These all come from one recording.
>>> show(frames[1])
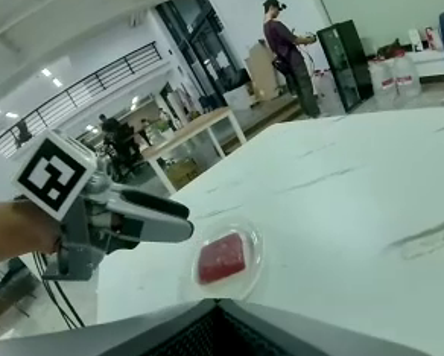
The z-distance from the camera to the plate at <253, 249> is 29.6 centimeters.
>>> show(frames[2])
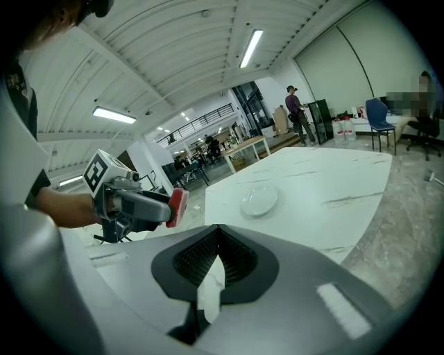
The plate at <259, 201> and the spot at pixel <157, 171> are 395.1 centimeters apart.
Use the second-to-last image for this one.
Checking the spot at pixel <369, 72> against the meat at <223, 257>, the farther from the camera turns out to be the spot at pixel <369, 72>.
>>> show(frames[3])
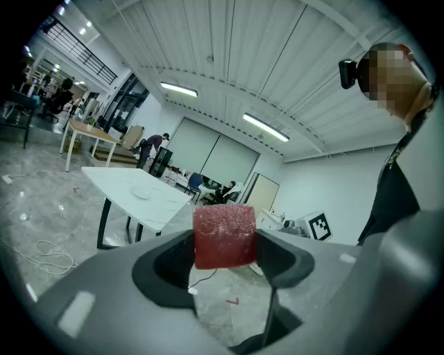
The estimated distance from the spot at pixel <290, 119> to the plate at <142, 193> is 272.2 centimeters.
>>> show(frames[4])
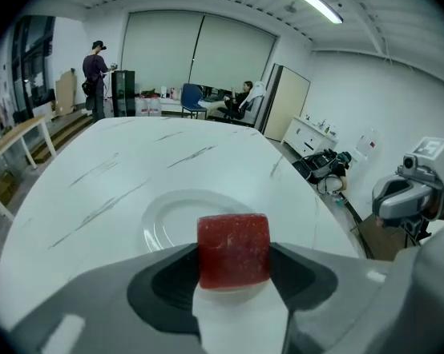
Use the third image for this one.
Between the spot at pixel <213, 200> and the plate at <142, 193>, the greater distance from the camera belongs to the spot at pixel <213, 200>.
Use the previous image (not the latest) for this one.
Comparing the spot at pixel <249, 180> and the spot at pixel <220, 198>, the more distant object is the spot at pixel <249, 180>.
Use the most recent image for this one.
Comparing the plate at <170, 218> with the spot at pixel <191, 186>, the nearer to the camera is the plate at <170, 218>.
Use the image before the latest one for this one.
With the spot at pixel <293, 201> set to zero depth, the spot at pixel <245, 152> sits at 153.3 centimeters.
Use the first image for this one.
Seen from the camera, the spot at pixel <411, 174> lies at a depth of 26.1 centimeters.
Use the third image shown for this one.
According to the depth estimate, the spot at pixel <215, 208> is 10.3 centimeters from the camera.
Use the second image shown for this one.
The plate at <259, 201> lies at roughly 34.5 centimeters from the camera.
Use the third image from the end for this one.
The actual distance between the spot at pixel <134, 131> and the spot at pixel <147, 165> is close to 140.8 centimeters.
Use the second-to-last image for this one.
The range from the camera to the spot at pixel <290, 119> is 185.7 centimeters.
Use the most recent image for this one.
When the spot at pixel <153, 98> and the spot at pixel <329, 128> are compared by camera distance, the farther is the spot at pixel <153, 98>.
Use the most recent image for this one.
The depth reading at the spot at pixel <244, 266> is 7.7 centimeters.
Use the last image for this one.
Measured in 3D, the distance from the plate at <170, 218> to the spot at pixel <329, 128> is 271.5 centimeters.
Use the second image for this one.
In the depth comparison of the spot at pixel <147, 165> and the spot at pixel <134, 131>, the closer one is the spot at pixel <134, 131>.
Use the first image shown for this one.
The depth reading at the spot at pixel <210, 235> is 37.4 centimeters.
